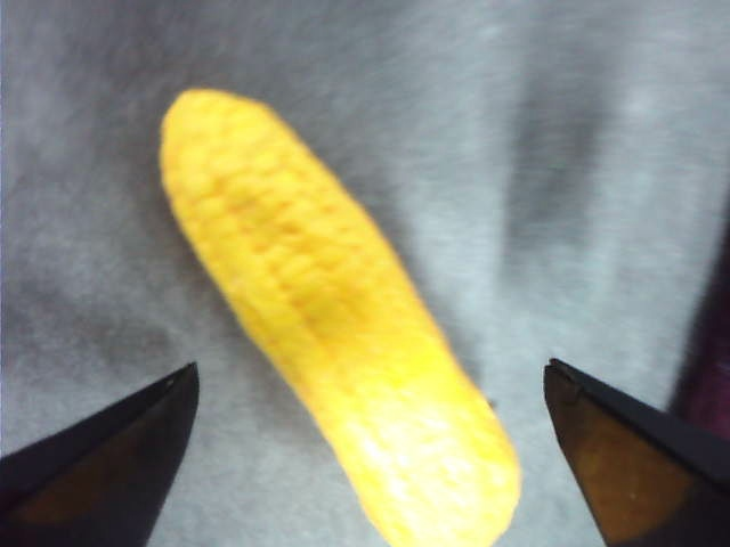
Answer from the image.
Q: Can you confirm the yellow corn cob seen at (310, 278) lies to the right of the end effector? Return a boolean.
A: false
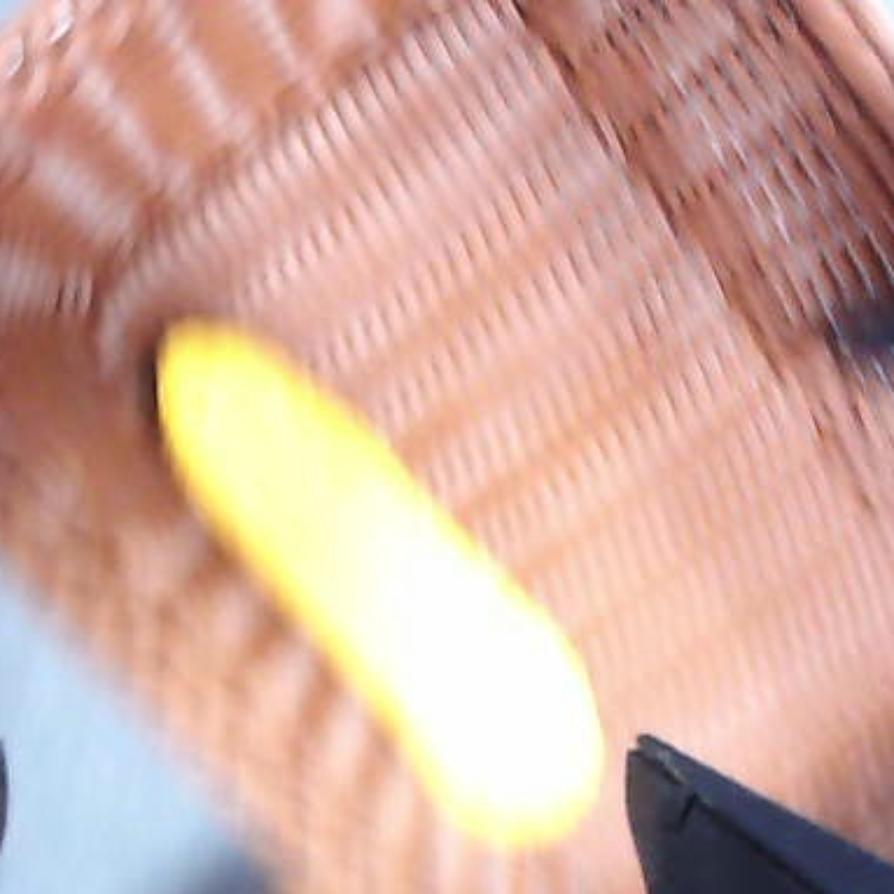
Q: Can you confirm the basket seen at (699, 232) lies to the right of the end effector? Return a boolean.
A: true
